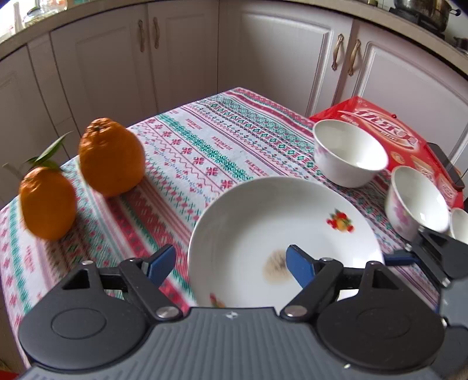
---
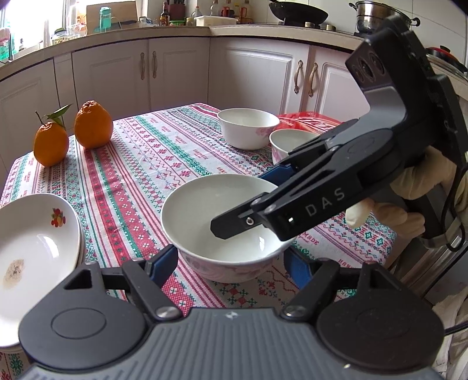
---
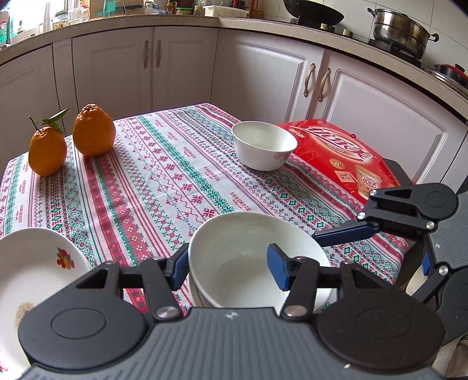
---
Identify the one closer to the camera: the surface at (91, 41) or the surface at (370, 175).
the surface at (370, 175)
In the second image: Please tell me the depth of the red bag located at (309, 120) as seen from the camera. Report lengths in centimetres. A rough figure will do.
around 58 cm
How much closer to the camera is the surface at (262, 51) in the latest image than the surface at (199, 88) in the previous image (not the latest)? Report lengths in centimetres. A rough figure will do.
35 cm
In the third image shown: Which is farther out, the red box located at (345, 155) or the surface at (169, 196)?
the red box located at (345, 155)
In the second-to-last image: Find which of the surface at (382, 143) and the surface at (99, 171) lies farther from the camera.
the surface at (99, 171)
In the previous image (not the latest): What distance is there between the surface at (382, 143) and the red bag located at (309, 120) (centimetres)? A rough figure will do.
around 55 cm
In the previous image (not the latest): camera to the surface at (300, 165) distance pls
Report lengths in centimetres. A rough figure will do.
around 20 cm
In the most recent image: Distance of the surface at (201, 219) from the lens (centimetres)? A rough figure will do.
around 27 cm
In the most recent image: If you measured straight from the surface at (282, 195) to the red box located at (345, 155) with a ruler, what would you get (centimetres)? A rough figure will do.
around 29 cm
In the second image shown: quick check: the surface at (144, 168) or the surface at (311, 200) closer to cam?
the surface at (311, 200)
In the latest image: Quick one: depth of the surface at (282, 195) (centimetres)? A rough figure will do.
around 32 cm
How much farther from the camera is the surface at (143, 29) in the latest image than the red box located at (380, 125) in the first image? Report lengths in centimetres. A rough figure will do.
27 cm
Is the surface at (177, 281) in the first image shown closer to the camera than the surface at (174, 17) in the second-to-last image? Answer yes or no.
yes
